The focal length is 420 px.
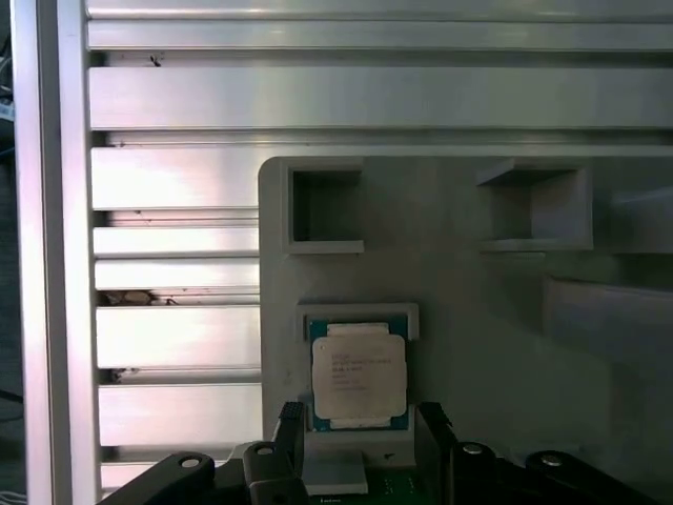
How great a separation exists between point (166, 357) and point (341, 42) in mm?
182

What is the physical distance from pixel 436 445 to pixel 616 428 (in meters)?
0.156

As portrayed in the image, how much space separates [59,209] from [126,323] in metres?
0.066

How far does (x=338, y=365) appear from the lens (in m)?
0.190

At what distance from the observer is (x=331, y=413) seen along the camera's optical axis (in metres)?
0.191

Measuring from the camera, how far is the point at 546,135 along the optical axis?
0.213 m

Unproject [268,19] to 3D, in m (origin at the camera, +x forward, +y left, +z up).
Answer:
(0.209, 0.033, 0.121)

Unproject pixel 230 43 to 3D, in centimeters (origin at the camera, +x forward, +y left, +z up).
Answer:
(20.7, 5.2, 10.8)

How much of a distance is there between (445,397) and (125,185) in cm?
19.2

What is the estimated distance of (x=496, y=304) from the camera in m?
0.207

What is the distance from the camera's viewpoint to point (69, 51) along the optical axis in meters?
0.204

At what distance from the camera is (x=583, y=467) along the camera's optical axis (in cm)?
9.9

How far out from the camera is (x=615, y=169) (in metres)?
0.207

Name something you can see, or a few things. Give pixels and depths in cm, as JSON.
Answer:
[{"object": "cpu", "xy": [358, 377], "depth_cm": 19.1}, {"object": "slatted aluminium table", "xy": [168, 190], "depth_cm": 20.8}, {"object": "grey holder tray", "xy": [473, 317], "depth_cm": 20.7}]

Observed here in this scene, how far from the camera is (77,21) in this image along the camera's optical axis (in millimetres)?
203
